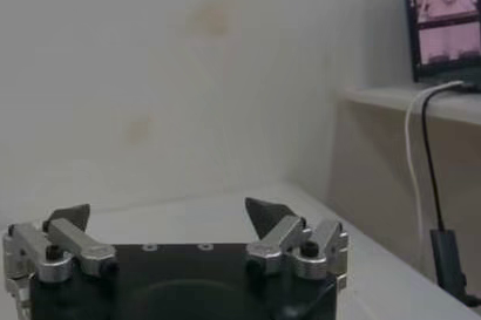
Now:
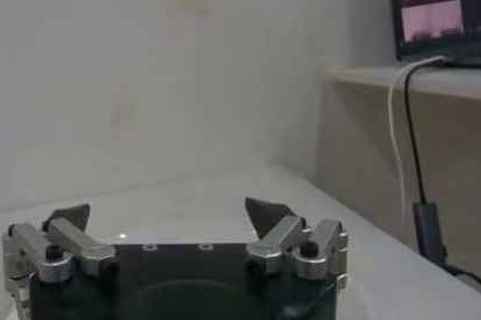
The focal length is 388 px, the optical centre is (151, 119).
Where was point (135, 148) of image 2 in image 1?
[149, 165]
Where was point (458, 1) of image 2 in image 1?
[476, 24]
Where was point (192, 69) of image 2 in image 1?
[207, 88]
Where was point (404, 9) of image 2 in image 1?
[421, 32]
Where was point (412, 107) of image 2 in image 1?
[429, 132]
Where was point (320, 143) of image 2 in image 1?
[335, 163]
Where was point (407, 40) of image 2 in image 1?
[424, 62]
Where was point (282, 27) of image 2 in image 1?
[297, 47]
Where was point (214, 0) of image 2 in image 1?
[229, 20]
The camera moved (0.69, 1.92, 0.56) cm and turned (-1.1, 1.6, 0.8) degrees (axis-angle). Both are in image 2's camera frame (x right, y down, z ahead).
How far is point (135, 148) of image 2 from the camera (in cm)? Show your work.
Same point in image 1: (149, 165)
Lens distortion: small
Without the rotation = (149, 165) rotated by (1.1, -1.6, -0.8) degrees = (139, 158)
Shift in y = 158 - 148 = 10 px
Pixels from centre = 158 - 119 = 39 px
Depth = (focal length * move down - pixels from centre * move ahead) / shift = (388 * 1.92 - 39 * 0.56) / 10 = (744.96 - 21.84) / 10 = 723.12 / 10 = 72.3 cm
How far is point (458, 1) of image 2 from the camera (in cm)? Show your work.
Same point in image 1: (476, 24)
Lens distortion: too large to triangulate
Depth by eye ≈ 63.0 cm
